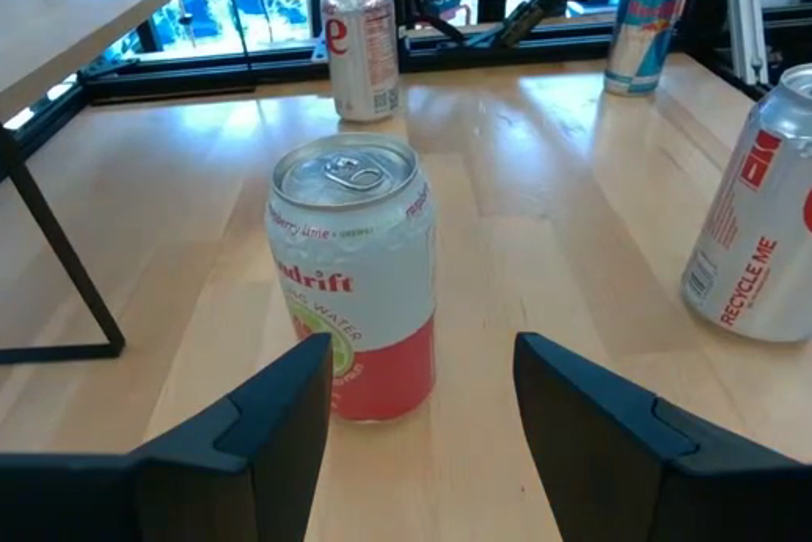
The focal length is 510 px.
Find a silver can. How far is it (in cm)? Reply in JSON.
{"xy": [357, 0], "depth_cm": 43.1}
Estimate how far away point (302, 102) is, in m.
0.551
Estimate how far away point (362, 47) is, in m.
0.451
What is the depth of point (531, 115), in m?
0.485
